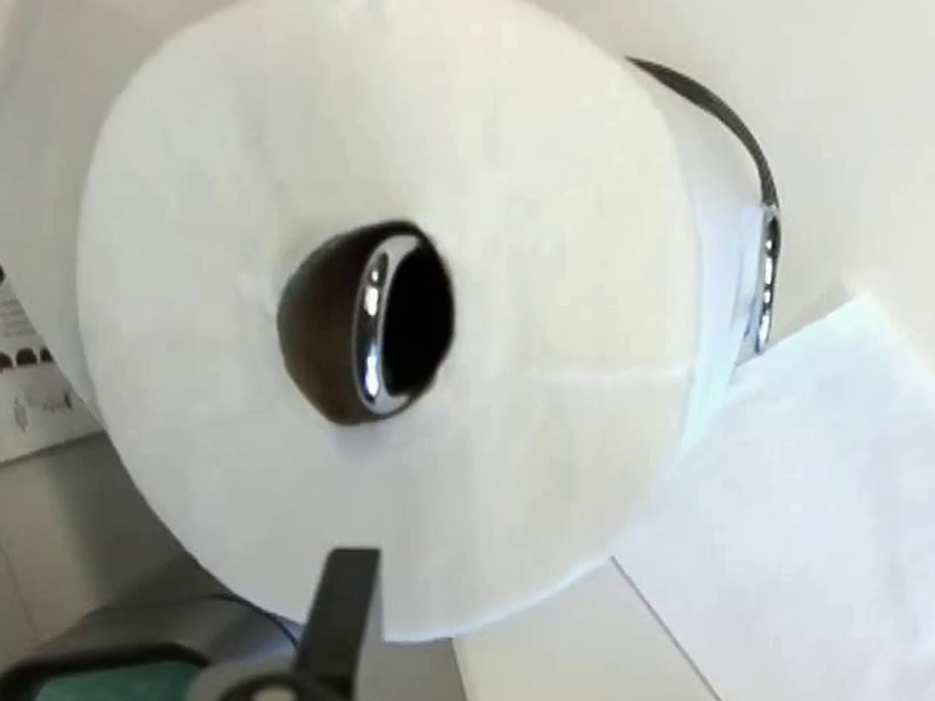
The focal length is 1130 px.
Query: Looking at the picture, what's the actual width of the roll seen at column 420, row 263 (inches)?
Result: 5.7 inches.
